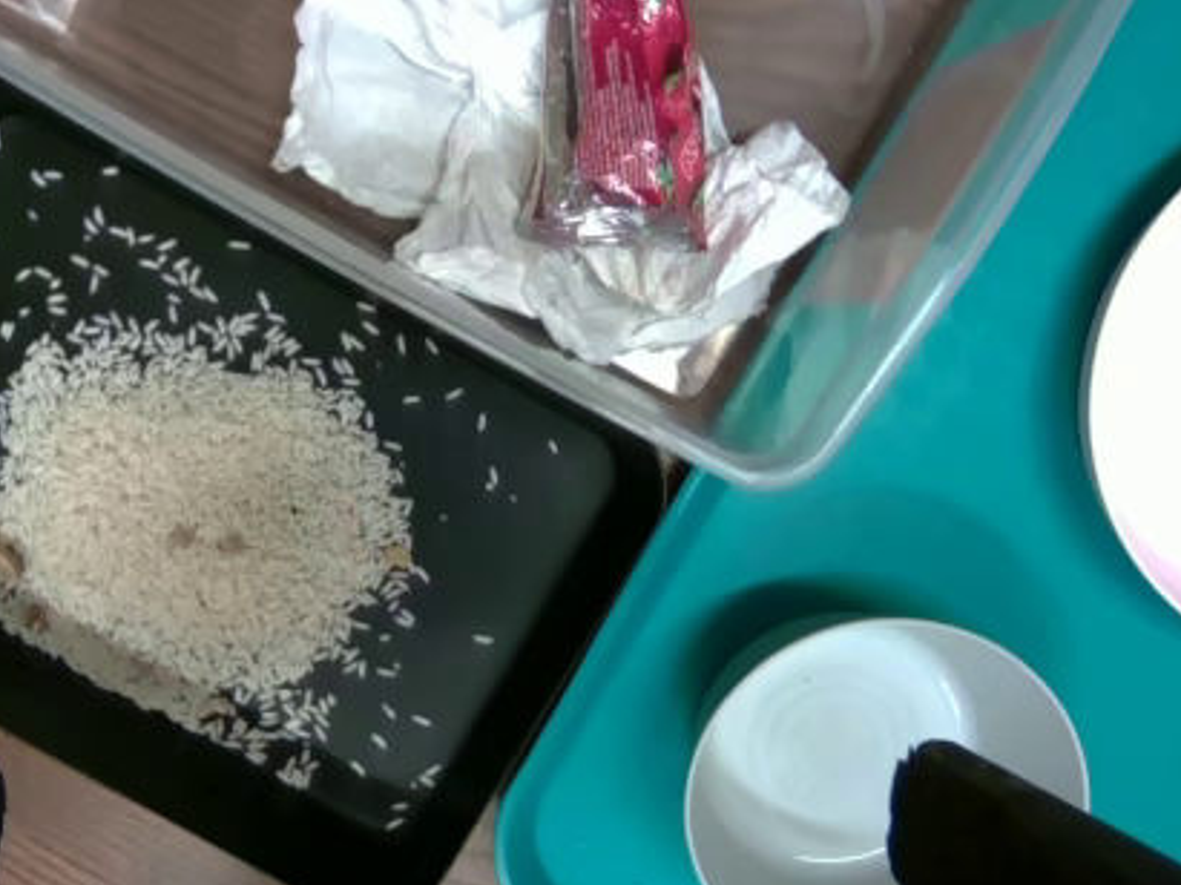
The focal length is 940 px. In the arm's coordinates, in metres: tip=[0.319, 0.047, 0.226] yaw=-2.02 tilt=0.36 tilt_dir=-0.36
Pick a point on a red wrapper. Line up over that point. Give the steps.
Red wrapper: pixel (616, 176)
Going straight down, the gripper lands at: (471, 484)
Gap right in the picture ≈ 0.039 m
Gap up in the picture ≈ 0.093 m
Picture right, in the arm's axes = (cos(yaw), sin(yaw)) = (cos(-2.02), sin(-2.02)) = (-0.434, -0.901)
Picture up, in the arm's axes = (-sin(yaw), cos(yaw)) = (0.901, -0.434)
Move = gap right · picture right + gap up · picture up = 0.039 · (-0.434, -0.901) + 0.093 · (0.901, -0.434) = (0.067, -0.076) m
Goal = tip + move = (0.319, 0.047) + (0.067, -0.076) = (0.386, -0.029) m
Distance to move = √(0.067² + (-0.076)²) = 0.101 m
Already lined up (within 0.02 m)? 0.101 ≥ 0.02, so no
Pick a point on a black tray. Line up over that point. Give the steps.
Black tray: pixel (369, 866)
Going straight down, the gripper lands at: (471, 484)
Gap right in the picture ≈ -0.035 m
Gap up in the picture ≈ -0.137 m
Picture right, in the arm's axes = (cos(yaw), sin(yaw)) = (cos(-2.02), sin(-2.02)) = (-0.434, -0.901)
Picture up, in the arm's axes = (-sin(yaw), cos(yaw)) = (0.901, -0.434)
Move = gap right · picture right + gap up · picture up = -0.035 · (-0.434, -0.901) + (-0.137) · (0.901, -0.434) = (-0.108, 0.091) m
Goal = tip + move = (0.319, 0.047) + (-0.108, 0.091) = (0.211, 0.138) m
Distance to move = √((-0.108)² + 0.091²) = 0.141 m
Already lined up (within 0.02 m)? 0.141 ≥ 0.02, so no
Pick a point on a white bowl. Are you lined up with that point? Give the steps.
White bowl: pixel (886, 685)
Going straight down, the gripper lands at: (471, 484)
Gap right in the picture ≈ 0.145 m
Gap up in the picture ≈ -0.068 m
Picture right, in the arm's axes = (cos(yaw), sin(yaw)) = (cos(-2.02), sin(-2.02)) = (-0.434, -0.901)
Picture up, in the arm's axes = (-sin(yaw), cos(yaw)) = (0.901, -0.434)
Move = gap right · picture right + gap up · picture up = 0.145 · (-0.434, -0.901) + (-0.068) · (0.901, -0.434) = (-0.124, -0.101) m
Goal = tip + move = (0.319, 0.047) + (-0.124, -0.101) = (0.195, -0.054) m
Distance to move = √((-0.124)² + (-0.101)²) = 0.160 m
Lined up (within 0.02 m)? 0.160 ≥ 0.02, so no
